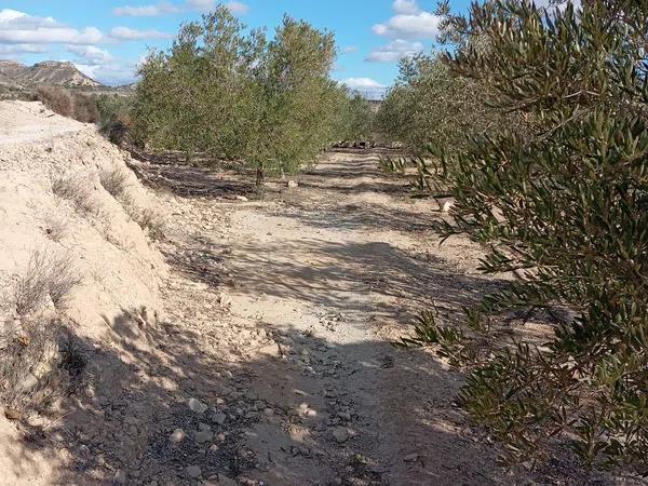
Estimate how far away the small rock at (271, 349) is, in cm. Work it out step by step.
Edge pixels: (259, 350), (279, 350)
Physical size ≈ 31.6 cm
Size in the image = 279 − 259 = 20 px
Focal length ≈ 550 px
Distance = focal length × physical size / size in the image = 550 × 31.6 / 20 = 869.0 cm
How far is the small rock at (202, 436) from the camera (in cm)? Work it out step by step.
Edge pixels: (194, 438), (213, 435)
Physical size ≈ 21.8 cm
Size in the image = √((213 − 194)² + (438 − 435)²) = 19 px
Distance = focal length × physical size / size in the image = 550 × 21.8 / 19 = 631.1 cm
